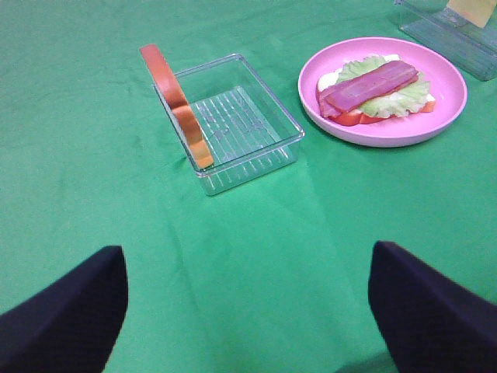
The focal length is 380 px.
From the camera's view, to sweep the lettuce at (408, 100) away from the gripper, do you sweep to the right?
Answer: yes
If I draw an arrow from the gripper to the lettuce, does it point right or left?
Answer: right
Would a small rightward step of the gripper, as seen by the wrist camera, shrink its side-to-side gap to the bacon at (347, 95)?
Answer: yes
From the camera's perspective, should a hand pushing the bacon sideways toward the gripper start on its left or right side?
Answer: right
